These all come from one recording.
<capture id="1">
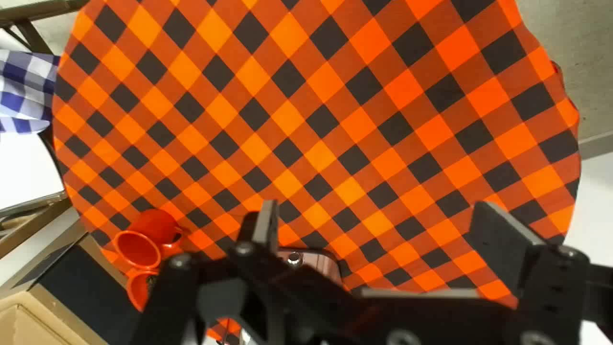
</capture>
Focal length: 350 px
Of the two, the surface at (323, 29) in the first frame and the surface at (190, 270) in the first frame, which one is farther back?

The more distant is the surface at (323, 29) in the first frame.

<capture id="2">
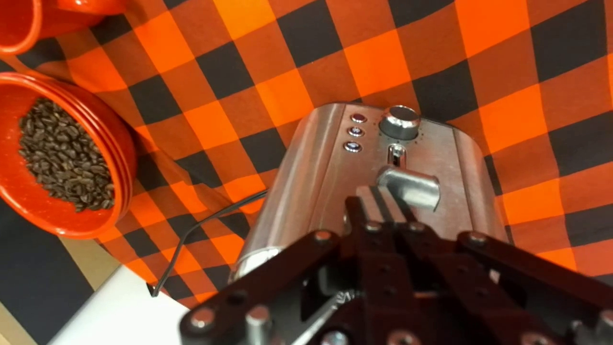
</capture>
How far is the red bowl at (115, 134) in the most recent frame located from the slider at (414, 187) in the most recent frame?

0.261 metres or so.

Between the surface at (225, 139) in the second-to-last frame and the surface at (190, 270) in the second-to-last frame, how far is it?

Roughly 0.497 metres.

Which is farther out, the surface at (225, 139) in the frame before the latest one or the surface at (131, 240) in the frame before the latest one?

I'd go with the surface at (131, 240) in the frame before the latest one.

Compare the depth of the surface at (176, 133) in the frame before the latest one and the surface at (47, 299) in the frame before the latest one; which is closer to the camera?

The surface at (176, 133) in the frame before the latest one is nearer.

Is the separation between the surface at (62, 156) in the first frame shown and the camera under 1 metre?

Yes

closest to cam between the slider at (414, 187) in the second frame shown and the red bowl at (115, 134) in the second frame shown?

The slider is in front.

